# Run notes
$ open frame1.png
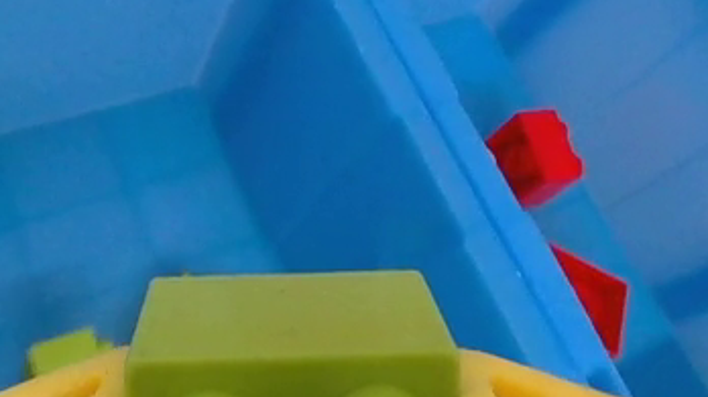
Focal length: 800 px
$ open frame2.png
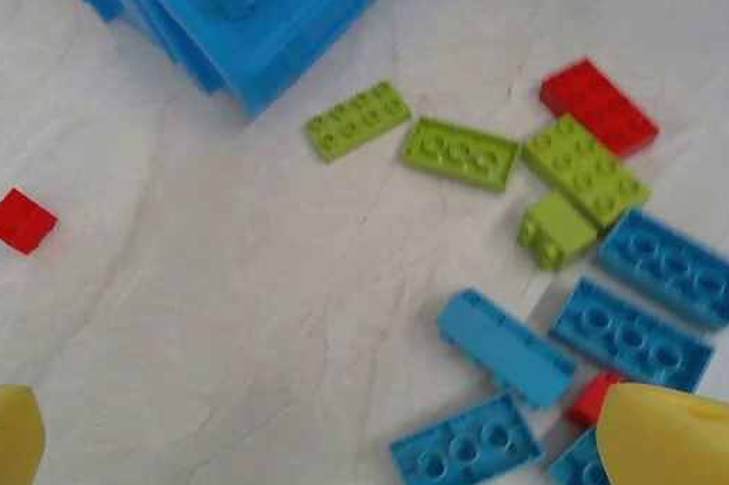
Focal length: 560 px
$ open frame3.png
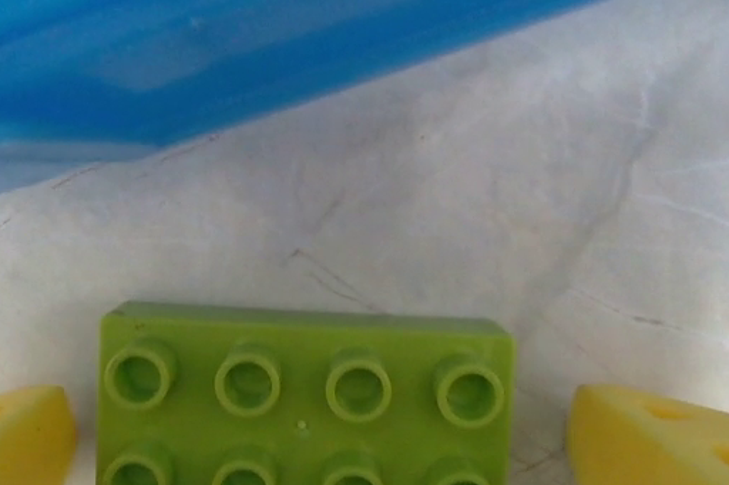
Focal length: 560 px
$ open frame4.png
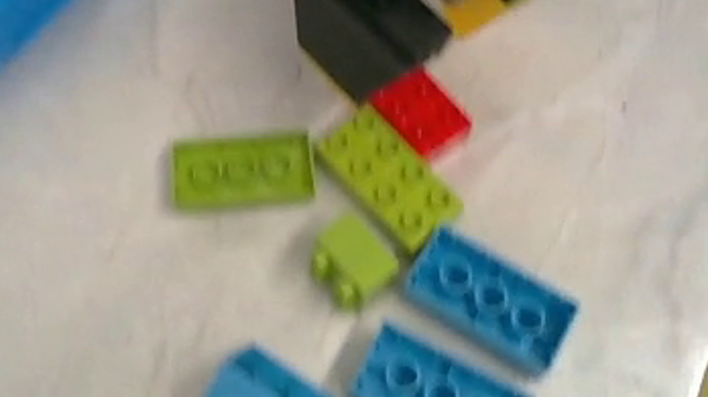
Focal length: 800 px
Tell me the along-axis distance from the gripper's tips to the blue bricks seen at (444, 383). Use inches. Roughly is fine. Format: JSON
{"answer_in": 6}
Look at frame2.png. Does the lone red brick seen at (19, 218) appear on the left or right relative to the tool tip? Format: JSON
{"answer": "left"}
